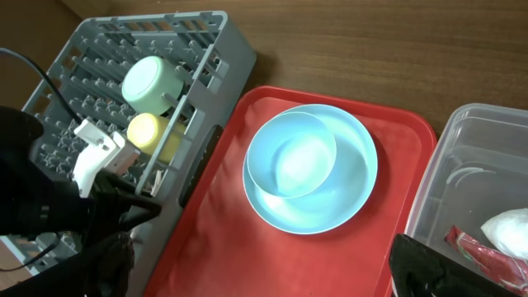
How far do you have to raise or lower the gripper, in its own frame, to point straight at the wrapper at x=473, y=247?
12.4 cm down
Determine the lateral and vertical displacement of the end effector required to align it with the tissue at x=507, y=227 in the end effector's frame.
22.6 cm right; 9.7 cm down
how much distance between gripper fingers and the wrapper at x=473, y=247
27.1 cm
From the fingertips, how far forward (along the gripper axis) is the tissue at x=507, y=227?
12.2 cm
